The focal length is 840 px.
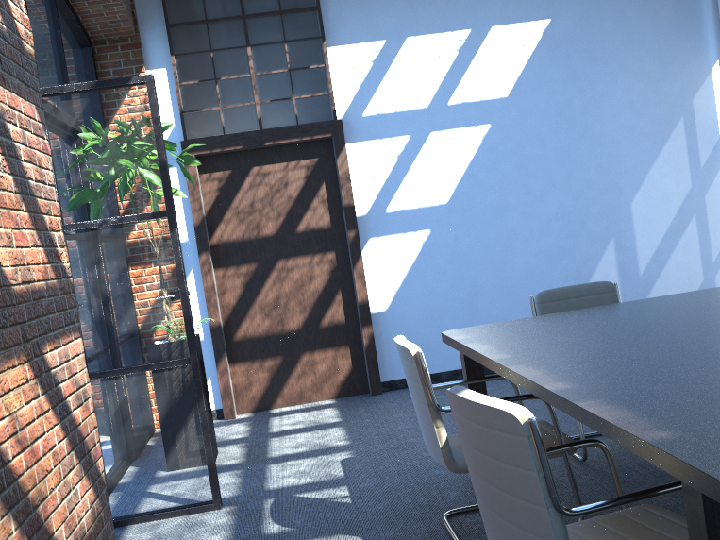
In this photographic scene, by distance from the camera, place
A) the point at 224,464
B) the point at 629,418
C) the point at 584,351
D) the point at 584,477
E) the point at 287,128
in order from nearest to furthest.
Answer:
the point at 629,418, the point at 584,351, the point at 584,477, the point at 224,464, the point at 287,128

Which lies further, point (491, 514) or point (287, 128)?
point (287, 128)

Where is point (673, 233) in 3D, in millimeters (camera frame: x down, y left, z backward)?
(-334, -2881, -7682)

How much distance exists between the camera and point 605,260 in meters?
7.62

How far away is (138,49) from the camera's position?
23.4 ft

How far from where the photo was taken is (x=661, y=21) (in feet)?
25.0

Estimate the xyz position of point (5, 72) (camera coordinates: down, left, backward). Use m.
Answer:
(-0.74, 1.32, -3.13)

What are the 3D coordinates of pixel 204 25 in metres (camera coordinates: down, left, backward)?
(-2.09, 1.33, -7.19)

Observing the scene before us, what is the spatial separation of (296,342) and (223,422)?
94cm

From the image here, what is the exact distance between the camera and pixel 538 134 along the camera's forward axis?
754 cm

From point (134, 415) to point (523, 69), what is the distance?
186 inches

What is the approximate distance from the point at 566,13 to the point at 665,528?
5.96m

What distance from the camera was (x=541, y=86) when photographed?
753cm

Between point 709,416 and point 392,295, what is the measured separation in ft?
17.4

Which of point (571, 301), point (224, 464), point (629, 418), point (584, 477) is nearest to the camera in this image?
point (629, 418)

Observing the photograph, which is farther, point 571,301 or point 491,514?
point 571,301

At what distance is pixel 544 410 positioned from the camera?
5904 mm

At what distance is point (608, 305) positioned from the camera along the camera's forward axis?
188 inches

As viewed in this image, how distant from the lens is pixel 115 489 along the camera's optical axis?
185 inches

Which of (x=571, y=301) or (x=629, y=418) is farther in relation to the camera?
(x=571, y=301)

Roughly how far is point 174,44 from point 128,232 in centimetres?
305

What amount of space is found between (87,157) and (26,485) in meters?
2.40

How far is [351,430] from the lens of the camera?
6180 mm
